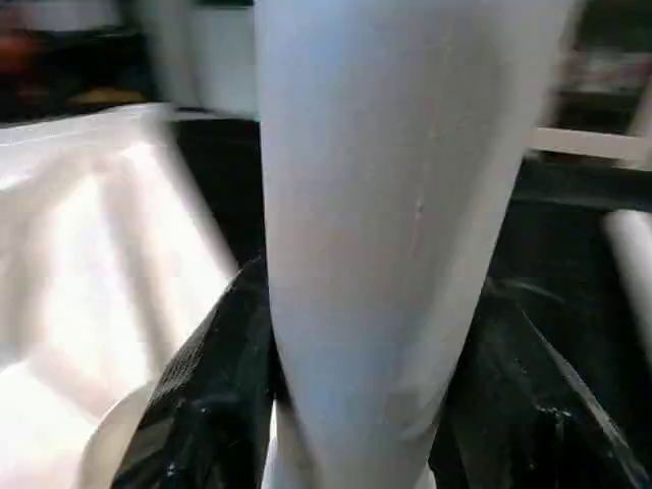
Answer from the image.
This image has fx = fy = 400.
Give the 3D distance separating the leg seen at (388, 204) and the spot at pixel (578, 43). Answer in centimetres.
Just about 130.3 cm.
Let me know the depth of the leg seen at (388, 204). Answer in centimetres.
Depth: 5.3 cm.
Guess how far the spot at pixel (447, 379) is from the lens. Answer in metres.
Estimated at 0.076 m.
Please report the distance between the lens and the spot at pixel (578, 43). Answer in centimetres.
It's roughly 103.7 cm from the lens.
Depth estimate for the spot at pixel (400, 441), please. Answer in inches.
It's roughly 3.0 in from the lens.
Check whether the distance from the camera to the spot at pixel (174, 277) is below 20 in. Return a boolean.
True
